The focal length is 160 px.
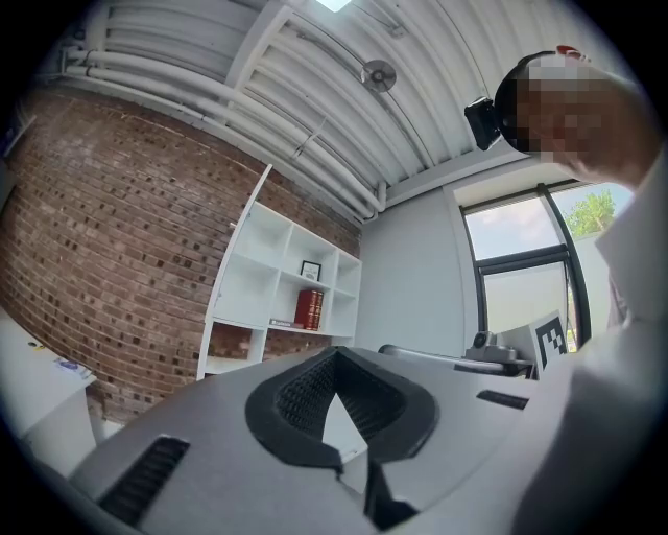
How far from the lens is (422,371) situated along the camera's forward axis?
0.230 ft

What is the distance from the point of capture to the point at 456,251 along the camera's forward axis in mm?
1081

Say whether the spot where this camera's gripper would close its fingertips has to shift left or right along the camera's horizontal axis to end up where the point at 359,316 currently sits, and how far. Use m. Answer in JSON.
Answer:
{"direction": "right", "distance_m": 0.254}

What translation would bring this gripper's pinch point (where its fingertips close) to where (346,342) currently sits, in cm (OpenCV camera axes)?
(9.1, 56.0, 111.2)

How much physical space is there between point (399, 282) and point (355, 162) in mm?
1294

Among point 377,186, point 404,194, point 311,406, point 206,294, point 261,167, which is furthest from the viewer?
point 377,186

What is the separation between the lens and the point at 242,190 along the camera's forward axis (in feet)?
3.470

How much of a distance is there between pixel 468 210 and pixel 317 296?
171.6 centimetres

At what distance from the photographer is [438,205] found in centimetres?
130.4

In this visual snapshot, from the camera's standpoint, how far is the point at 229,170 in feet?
3.250

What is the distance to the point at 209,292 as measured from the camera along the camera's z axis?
0.820 m

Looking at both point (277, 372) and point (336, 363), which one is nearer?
point (277, 372)

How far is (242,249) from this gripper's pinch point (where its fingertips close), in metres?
1.042

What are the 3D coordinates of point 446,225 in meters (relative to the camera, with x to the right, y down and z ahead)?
(0.996, -0.377, 1.203)

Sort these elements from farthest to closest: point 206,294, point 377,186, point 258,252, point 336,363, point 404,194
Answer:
point 377,186 → point 404,194 → point 258,252 → point 206,294 → point 336,363

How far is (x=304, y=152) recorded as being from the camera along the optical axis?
1.135m

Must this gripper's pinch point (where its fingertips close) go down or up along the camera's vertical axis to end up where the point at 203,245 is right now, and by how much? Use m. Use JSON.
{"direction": "up", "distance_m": 0.198}

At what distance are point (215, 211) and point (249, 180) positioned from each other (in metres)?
0.407

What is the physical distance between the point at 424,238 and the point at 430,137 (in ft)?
3.205

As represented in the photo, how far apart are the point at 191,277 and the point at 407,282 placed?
1.609 meters

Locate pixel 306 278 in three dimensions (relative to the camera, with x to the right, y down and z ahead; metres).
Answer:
(-0.172, 0.068, 0.973)

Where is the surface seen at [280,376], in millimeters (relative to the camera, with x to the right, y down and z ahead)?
(-28, 57, 70)

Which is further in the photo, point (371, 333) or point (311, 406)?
point (371, 333)

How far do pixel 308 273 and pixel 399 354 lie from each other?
3.688 ft

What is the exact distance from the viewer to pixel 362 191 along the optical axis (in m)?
1.353

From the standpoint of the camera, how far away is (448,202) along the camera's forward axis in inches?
48.21

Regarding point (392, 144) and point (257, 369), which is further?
point (392, 144)
